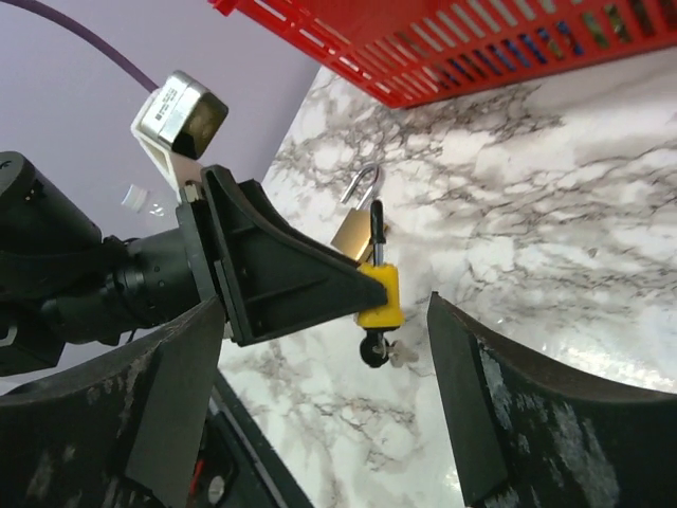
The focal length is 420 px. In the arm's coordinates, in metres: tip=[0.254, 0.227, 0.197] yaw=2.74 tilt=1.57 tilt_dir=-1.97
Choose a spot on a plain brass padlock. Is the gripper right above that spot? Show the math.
Plain brass padlock: at (351, 240)
Where the gripper would land: (551, 423)
Error right in the picture ≈ -0.139 m
Error up in the picture ≈ 0.225 m
Picture right, in the arm's axes = (cos(yaw), sin(yaw)) = (cos(2.74), sin(2.74)) = (-0.920, 0.391)
Picture up, in the arm's axes = (-sin(yaw), cos(yaw)) = (-0.391, -0.920)
Move = error right · picture right + error up · picture up = -0.139 · (-0.920, 0.391) + 0.225 · (-0.391, -0.920) = (0.040, -0.261) m
Target = tip + move = (0.254, 0.227) + (0.040, -0.261) = (0.294, -0.034) m
Length of the move = √(0.040² + (-0.261)²) = 0.264 m
Lined up (within 0.02 m)? 0.264 ≥ 0.02, so no
